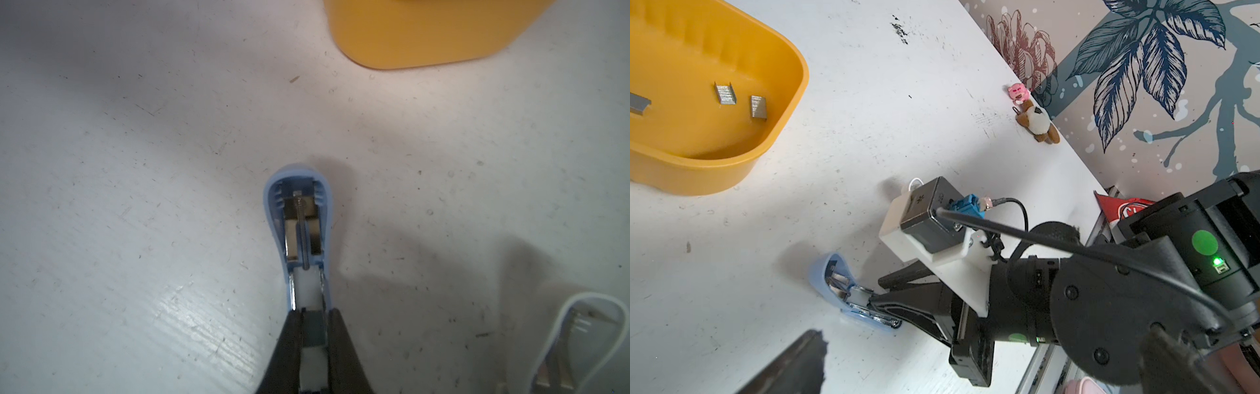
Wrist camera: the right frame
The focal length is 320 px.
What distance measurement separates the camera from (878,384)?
29.8cm

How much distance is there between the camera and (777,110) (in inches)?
13.46

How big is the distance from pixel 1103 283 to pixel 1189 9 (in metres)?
0.646

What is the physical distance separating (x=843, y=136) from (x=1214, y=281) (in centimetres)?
37.2

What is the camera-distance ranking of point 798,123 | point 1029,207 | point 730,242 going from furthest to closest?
1. point 1029,207
2. point 798,123
3. point 730,242

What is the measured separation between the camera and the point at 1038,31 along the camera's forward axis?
719 mm

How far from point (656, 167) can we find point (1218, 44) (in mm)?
792

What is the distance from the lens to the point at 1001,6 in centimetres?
75.3

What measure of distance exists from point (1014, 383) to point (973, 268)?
0.215 meters

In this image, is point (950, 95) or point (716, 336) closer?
point (716, 336)

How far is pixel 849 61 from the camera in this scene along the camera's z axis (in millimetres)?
457

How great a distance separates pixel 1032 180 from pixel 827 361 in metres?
0.408

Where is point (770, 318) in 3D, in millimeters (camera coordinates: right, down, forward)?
(-134, 86, 279)

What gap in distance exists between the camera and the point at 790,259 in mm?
306

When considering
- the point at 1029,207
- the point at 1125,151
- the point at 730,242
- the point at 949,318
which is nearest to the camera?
the point at 949,318

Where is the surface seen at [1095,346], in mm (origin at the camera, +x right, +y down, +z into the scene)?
(70, 64, 148)

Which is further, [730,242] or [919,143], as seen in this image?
[919,143]

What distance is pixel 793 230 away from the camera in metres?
0.316

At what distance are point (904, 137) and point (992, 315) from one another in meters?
0.278

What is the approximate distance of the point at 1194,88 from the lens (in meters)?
0.567

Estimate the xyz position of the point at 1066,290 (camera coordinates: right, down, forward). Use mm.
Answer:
(59, 42, 156)

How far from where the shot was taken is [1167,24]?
0.553 meters

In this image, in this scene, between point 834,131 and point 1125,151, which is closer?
point 834,131
